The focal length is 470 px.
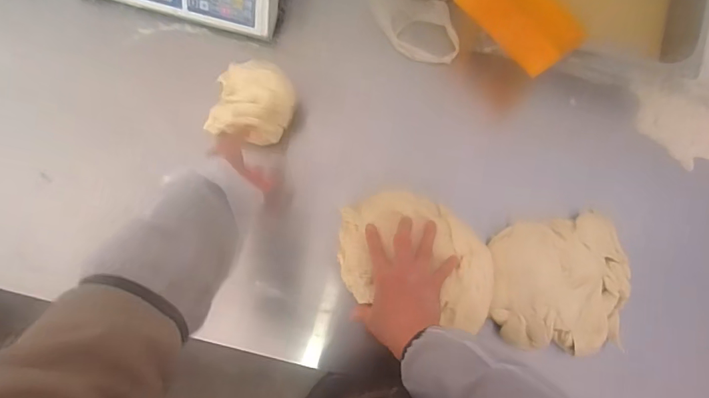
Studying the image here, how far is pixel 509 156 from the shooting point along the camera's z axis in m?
0.863

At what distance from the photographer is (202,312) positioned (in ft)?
1.547

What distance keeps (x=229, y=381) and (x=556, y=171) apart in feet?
3.881

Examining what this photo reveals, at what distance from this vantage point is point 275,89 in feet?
2.327

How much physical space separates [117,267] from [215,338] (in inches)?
26.45

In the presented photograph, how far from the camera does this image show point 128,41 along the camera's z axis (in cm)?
83.0

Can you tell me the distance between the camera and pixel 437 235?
663 mm

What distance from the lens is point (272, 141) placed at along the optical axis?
29.04 inches

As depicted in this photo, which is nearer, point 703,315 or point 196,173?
point 196,173

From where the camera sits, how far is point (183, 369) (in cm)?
147.8

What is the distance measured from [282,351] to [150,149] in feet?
1.726

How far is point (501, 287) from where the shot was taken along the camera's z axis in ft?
2.233

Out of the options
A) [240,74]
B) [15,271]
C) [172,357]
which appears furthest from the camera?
[15,271]

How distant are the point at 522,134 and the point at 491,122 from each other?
0.064m

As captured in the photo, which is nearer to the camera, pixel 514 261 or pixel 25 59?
pixel 514 261

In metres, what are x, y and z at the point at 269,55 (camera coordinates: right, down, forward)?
(-0.133, -0.233, 0.796)

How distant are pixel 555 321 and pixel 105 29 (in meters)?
0.857

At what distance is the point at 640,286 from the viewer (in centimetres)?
74.3

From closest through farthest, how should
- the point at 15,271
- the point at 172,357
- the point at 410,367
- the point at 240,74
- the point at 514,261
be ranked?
the point at 172,357 → the point at 410,367 → the point at 514,261 → the point at 240,74 → the point at 15,271

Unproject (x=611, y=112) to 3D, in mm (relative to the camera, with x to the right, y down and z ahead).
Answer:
(446, -150, 764)

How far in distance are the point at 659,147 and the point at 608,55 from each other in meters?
0.176

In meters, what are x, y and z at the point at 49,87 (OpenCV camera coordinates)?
(-0.504, -0.184, 0.865)
